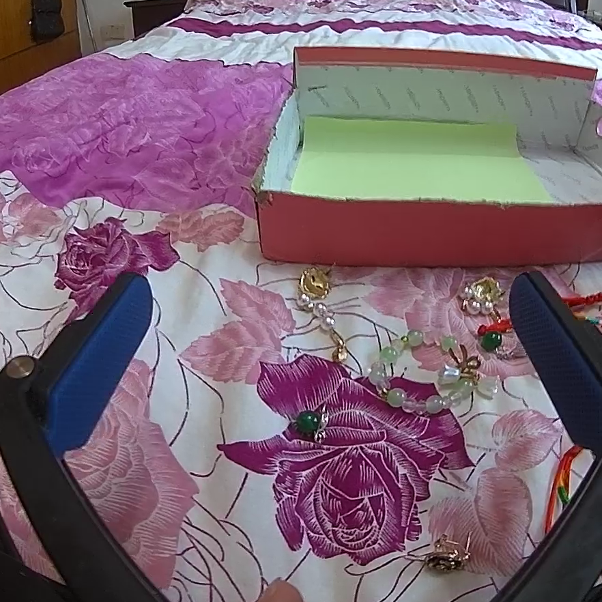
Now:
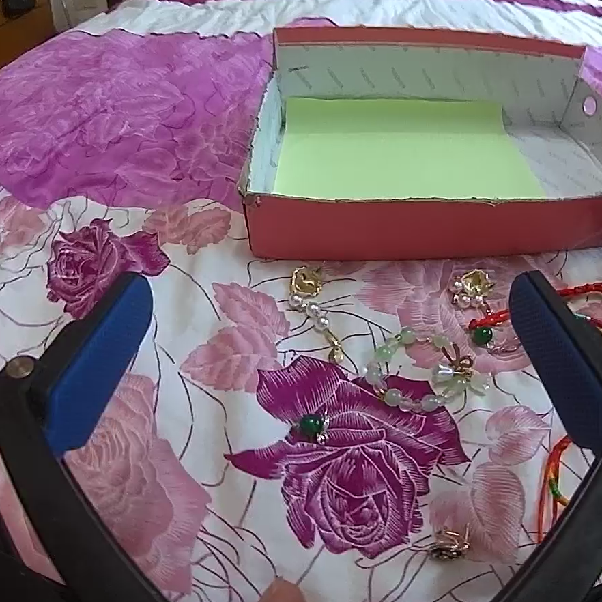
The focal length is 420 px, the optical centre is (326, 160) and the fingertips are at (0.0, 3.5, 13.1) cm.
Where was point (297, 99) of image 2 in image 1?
[315, 119]
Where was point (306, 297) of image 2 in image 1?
[314, 298]
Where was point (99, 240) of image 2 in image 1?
[111, 235]
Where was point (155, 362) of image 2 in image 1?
[154, 347]
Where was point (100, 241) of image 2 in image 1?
[113, 236]
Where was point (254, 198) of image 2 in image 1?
[266, 195]
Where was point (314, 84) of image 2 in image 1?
[332, 104]
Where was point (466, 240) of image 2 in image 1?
[477, 247]
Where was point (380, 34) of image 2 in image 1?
[397, 55]
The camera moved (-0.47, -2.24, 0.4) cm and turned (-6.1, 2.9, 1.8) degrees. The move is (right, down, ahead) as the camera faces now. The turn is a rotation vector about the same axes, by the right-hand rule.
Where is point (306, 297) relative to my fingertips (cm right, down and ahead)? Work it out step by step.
Same point in image 1: (314, 298)
Lens distortion: small
With the camera's turn undone = (314, 298) rotated by (6.1, -2.9, -1.8) degrees = (297, 251)
Parallax in y = 251 − 297 = -46 px
Pixels from centre = 251 − 160 = 91 px
Depth = (focal length × move down − pixels from centre × move ahead) ÷ parallax = (420 × (-2.24) − 91 × 0.4) ÷ (-46) = (-940.8 − 36.4) ÷ (-46) = -977.2 ÷ (-46) = 21.2 cm
Right of the camera ≈ -1.0 cm
Down from the camera ≈ 7.2 cm
Offset = (right, down, depth) − fingertips = (-1.0, 7.2, 21.2) − (0.0, 3.5, 13.1) = (-1.0, 3.7, 8.1) cm
Between the fingers? no
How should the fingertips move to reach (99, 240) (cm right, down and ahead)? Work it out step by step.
Same point in image 1: (111, 235)
Lens distortion: significant, but it mostly cancels in the depth
With the camera's turn undone = (111, 235) rotated by (6.1, -2.9, -1.8) degrees = (89, 198)
Parallax in y = 198 − 240 = -42 px
Pixels from centre = 198 − 160 = 38 px
Depth = (focal length × move down − pixels from centre × move ahead) ÷ parallax = (420 × (-2.24) − 38 × 0.4) ÷ (-42) = (-940.8 − 15.2) ÷ (-42) = -956 ÷ (-42) = 22.8 cm
Right of the camera ≈ -14.0 cm
Down from the camera ≈ 4.9 cm
Offset = (right, down, depth) − fingertips = (-14.0, 4.9, 22.8) − (0.0, 3.5, 13.1) = (-14.0, 1.4, 9.7) cm
Between the fingers? no
